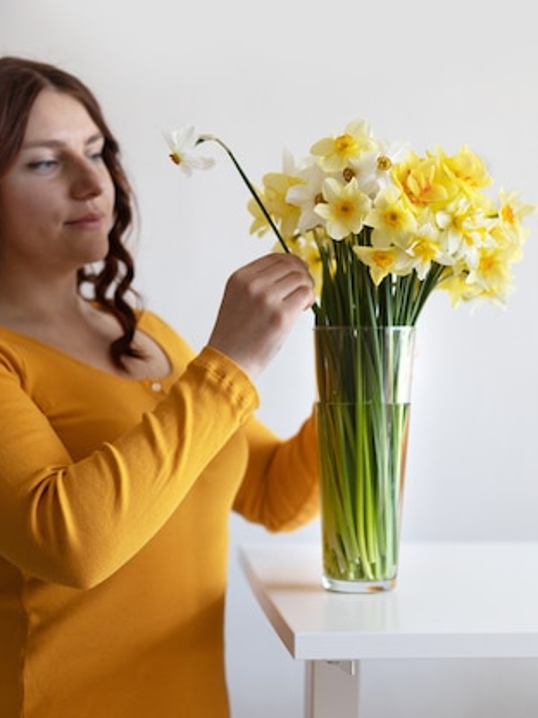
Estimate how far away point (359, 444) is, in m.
1.31
